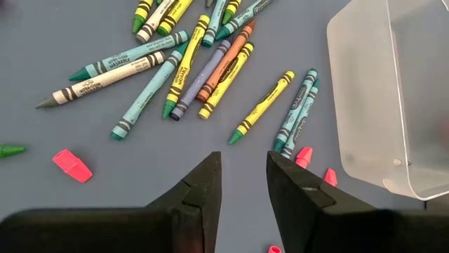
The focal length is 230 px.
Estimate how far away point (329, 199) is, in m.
0.063
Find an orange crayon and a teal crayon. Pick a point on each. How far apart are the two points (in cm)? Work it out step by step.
Orange crayon: pixel (208, 88), depth ~ 18.5 cm
Teal crayon: pixel (119, 133), depth ~ 16.0 cm
Offset across the image ~ 6.9 cm
Depth offset = 18.5 - 16.0 = 2.5 cm
Straight-line distance = sqrt(offset across the image**2 + depth offset**2) = sqrt(6.9**2 + 2.5**2) = 7.3 cm
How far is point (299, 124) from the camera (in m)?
0.212
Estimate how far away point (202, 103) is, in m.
0.188
